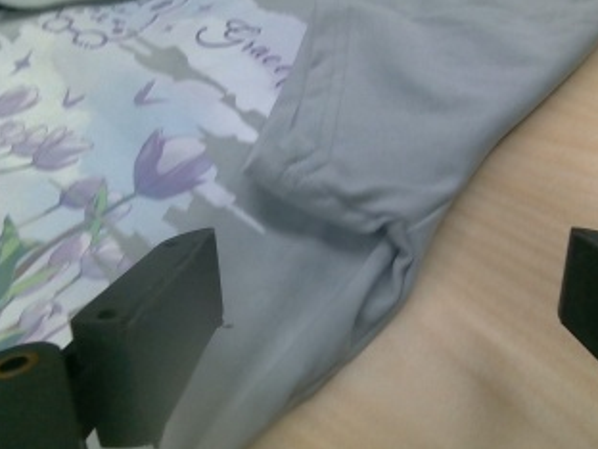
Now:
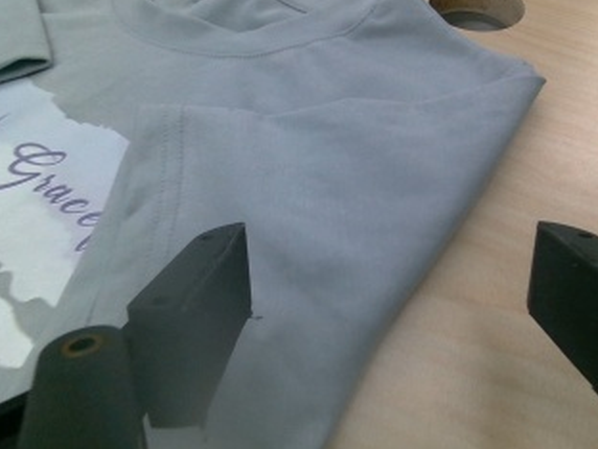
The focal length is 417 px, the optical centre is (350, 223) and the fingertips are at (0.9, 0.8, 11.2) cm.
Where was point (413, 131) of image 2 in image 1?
[520, 30]
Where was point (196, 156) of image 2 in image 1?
[359, 34]
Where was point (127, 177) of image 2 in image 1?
[310, 44]
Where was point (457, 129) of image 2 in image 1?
[554, 30]
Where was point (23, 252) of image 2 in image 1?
[241, 84]
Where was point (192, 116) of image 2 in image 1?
[356, 7]
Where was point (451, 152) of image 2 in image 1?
[548, 45]
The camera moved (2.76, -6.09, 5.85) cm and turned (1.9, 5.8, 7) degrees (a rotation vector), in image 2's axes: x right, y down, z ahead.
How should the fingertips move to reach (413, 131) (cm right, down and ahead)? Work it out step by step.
Same point in image 1: (520, 30)
Lens distortion: small
With the camera's turn undone = (520, 30) rotated by (-1.9, -5.8, -7) degrees = (448, 37)
Parallax in y = 37 - 131 = -94 px
Pixels from centre = 37 - 223 = -186 px
Depth = (focal length · move down - pixels from centre · move ahead) / parallax = (417 · (-6.09) - (-186) · 5.85) / (-94) = (-2539.53 - (-1088.1)) / (-94) = -1451.43 / (-94) = 15.4 cm
Right of the camera = (x - centre x) · depth / focal length = (413 - 350) · 15.4 / 417 = 2.3 cm
Down from the camera = (y - centre y) · depth / focal length = (131 - 223) · 15.4 / 417 = -3.4 cm
From the fingertips = (right, down, depth) - fingertips = (2.3, -3.4, 15.4) - (0.9, 0.8, 11.2) = (1.4, -4.2, 4.2) cm
Between the fingers? no
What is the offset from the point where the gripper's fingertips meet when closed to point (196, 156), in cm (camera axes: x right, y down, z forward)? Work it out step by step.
Same point in image 1: (359, 34)
Lens distortion: small
With the camera's turn undone = (359, 34) rotated by (-1.9, -5.8, -7) degrees = (295, 52)
Parallax in y = 52 - 156 = -104 px
Pixels from centre = 52 - 223 = -171 px
Depth = (focal length · move down - pixels from centre · move ahead) / parallax = (417 · (-6.09) - (-171) · 5.85) / (-104) = (-2539.53 - (-1000.35)) / (-104) = -1539.18 / (-104) = 14.8 cm
Right of the camera = (x - centre x) · depth / focal length = (196 - 350) · 14.8 / 417 = -5.5 cm
Down from the camera = (y - centre y) · depth / focal length = (156 - 223) · 14.8 / 417 = -2.4 cm
From the fingertips = (right, down, depth) - fingertips = (-5.5, -2.4, 14.8) - (0.9, 0.8, 11.2) = (-6.4, -3.2, 3.6) cm
Between the fingers? no
